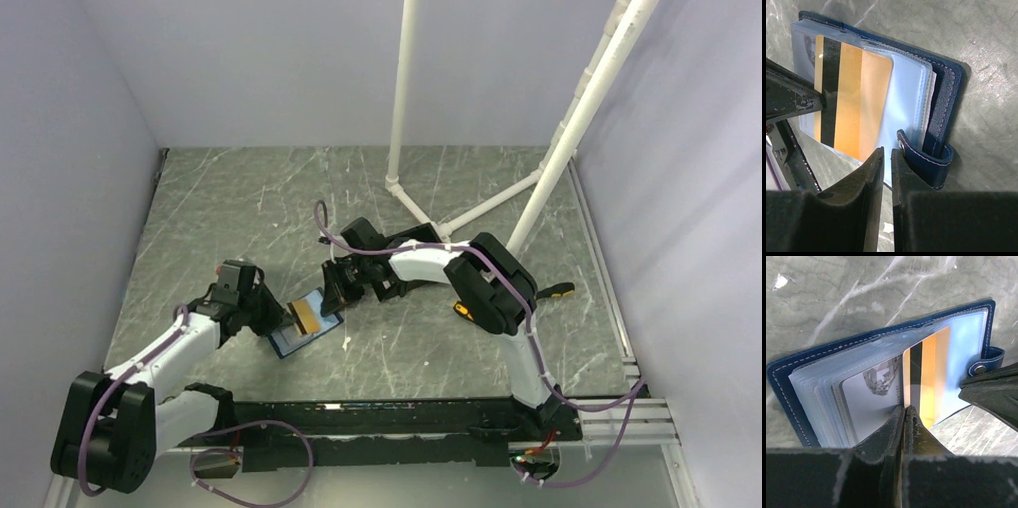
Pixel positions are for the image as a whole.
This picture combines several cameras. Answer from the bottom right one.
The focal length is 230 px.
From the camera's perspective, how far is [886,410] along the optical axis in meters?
0.14

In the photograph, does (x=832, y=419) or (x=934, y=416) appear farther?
(x=934, y=416)

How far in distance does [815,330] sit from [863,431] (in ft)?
0.21

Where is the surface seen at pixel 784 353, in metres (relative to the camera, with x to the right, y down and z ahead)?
(-0.054, -0.015, 0.121)

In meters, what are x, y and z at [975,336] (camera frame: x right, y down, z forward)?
(0.065, -0.035, 0.168)

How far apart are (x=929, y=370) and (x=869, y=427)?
54mm

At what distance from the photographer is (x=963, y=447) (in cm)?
26.8

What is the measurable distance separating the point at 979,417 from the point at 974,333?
0.12m

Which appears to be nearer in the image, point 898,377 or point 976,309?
point 898,377

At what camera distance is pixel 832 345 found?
12.6 cm

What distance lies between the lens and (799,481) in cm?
3.2

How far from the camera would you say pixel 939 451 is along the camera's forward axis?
76 millimetres

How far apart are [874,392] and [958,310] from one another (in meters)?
0.08

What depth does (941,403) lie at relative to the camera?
187 millimetres

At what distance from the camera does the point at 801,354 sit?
12.1cm

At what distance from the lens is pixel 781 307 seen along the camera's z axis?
0.11 metres
